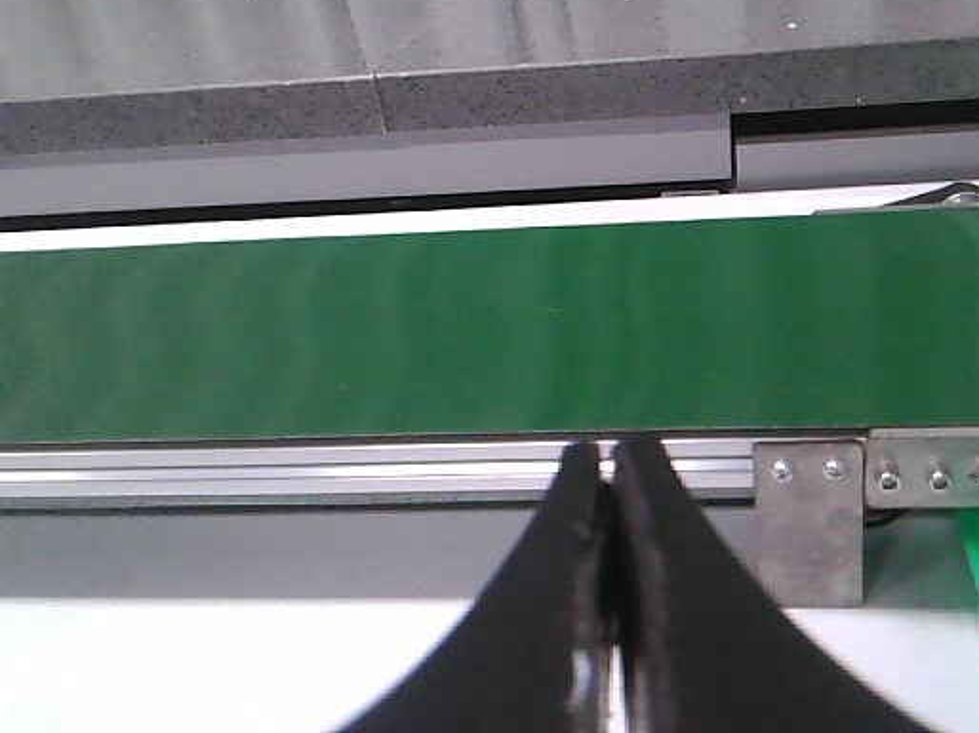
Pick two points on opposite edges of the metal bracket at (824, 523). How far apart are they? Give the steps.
True size ≈ 3.2 cm
Opposite edges: (759, 523), (861, 523)
Size in the image = 861 - 759 = 102 px
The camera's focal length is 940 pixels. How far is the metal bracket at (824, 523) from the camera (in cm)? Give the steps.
Depth = focal length * true size / size in the image = 940 * 3.2 / 102 = 29.5 cm
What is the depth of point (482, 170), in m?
0.62
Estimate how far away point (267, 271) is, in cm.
42.1
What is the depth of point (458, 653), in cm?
7.1
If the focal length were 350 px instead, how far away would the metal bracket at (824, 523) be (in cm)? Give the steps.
Depth = focal length * true size / size in the image = 350 * 3.2 / 102 = 11.0 cm
